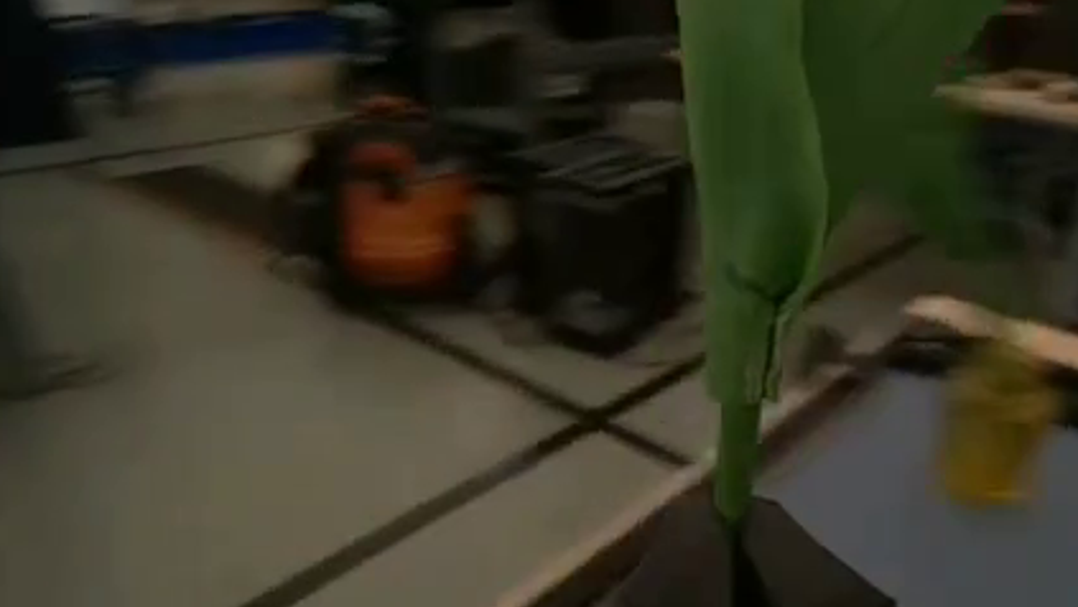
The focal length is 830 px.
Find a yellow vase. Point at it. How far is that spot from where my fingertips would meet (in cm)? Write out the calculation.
Where the fingertips would meet: pixel (741, 544), depth ≈ 11.0 cm
Yellow vase: pixel (1002, 406), depth ≈ 53.8 cm
Ahead = object depth - fingertip depth = 53.8 - 11.0 = 42.8 cm
Right of the fingertips ≈ 21.0 cm
Down from the fingertips ≈ -1.5 cm
Straight-line distance = √(ahead² + right² + down²) = √(42.8² + 21.0² + (-1.5)²) = 47.7 cm
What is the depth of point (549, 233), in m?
2.614
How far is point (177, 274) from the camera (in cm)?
307.1
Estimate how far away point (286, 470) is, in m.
2.048
